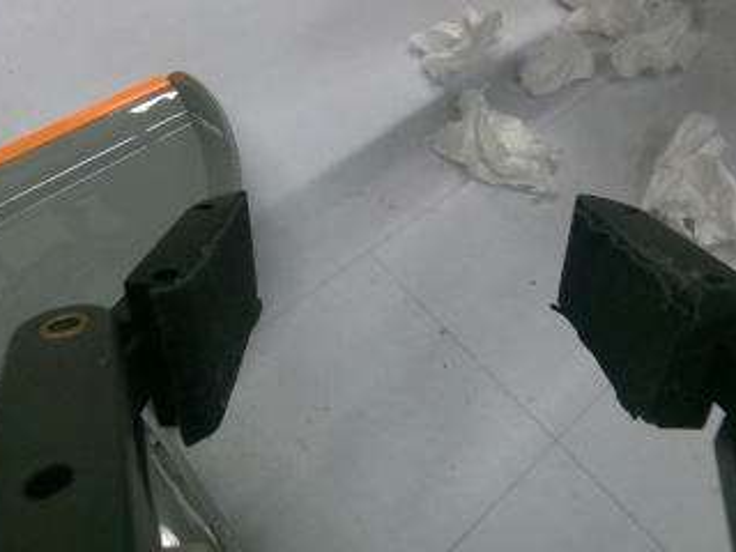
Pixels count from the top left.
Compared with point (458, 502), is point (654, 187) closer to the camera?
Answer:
No
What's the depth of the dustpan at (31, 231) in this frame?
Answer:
Approximately 19.8cm
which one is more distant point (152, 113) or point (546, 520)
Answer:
Point (152, 113)
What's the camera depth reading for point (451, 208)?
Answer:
Approximately 20.1cm
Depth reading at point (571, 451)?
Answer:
Approximately 15.3cm
